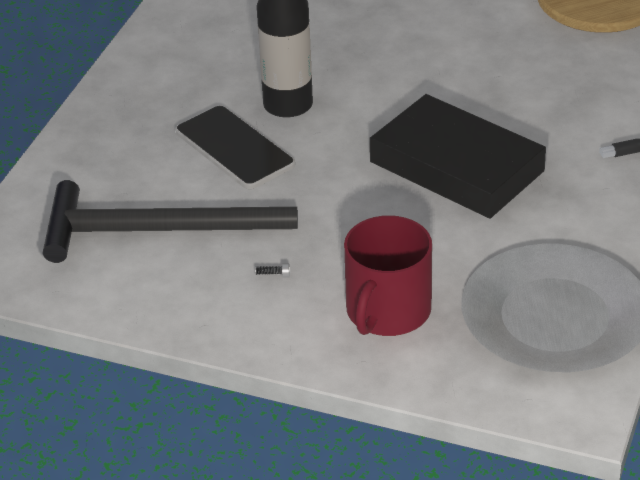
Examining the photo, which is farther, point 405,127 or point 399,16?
point 399,16

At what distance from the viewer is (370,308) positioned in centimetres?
177.5

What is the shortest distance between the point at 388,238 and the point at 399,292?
0.085m

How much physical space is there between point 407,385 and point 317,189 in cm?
32.5

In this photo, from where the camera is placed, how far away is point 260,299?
184.3cm

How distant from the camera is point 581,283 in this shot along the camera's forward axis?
183.8cm

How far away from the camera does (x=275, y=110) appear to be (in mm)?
2080

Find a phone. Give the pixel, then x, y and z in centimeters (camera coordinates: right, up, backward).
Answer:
[235,147], at (-9.8, 10.7, -202.8)

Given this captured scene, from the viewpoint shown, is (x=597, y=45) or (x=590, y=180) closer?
(x=590, y=180)

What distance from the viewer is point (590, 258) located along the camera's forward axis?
72.93 inches

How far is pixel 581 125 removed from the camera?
2.051m

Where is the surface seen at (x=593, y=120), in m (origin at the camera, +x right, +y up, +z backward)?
(0.321, 0.140, -2.058)

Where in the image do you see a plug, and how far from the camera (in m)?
[621,148], 1.995 m

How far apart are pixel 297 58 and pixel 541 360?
503 millimetres

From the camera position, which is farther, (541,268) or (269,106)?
(269,106)

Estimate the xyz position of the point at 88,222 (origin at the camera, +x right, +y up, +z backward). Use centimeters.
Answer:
(-25.3, 1.9, -191.8)

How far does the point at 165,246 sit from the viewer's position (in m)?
1.912

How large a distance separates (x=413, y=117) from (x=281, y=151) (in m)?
0.157

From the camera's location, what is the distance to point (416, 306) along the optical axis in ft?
5.839
